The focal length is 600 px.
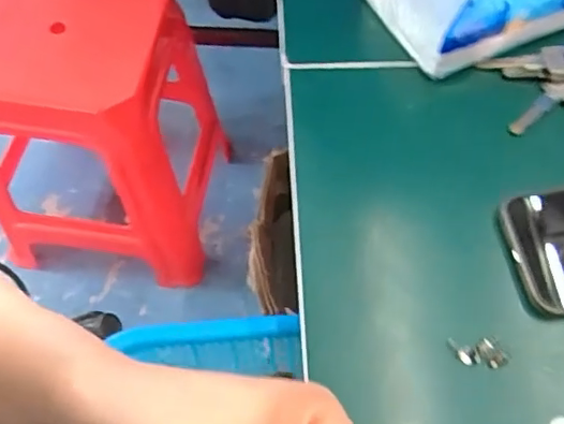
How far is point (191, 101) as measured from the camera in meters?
1.147

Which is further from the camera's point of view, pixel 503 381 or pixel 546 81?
pixel 546 81

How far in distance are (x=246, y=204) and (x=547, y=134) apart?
82.9cm

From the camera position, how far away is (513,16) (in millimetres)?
396

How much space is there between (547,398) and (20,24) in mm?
818

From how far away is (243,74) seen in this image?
50.35 inches

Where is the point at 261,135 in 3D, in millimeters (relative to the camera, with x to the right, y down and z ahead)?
(-44, -169, 1337)

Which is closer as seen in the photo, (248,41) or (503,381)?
(503,381)

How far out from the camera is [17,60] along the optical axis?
0.826 metres

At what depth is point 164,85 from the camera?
114.7cm

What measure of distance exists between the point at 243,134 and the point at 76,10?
1.761 ft

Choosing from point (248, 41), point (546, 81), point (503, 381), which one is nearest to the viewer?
point (503, 381)

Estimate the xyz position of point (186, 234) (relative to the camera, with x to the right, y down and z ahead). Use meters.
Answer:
(-0.160, 0.038, 1.023)

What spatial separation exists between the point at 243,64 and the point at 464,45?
0.913m

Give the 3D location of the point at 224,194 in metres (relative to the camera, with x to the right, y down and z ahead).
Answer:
(-0.113, -0.034, 1.211)

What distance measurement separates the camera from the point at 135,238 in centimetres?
100.0

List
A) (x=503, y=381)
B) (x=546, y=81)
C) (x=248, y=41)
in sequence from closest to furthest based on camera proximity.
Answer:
1. (x=503, y=381)
2. (x=546, y=81)
3. (x=248, y=41)

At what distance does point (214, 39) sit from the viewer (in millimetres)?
1134

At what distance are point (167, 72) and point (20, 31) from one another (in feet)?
1.002

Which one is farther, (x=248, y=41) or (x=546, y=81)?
(x=248, y=41)

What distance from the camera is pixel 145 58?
830 mm

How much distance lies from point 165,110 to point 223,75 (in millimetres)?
150

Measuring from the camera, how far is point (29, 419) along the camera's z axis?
24.1cm
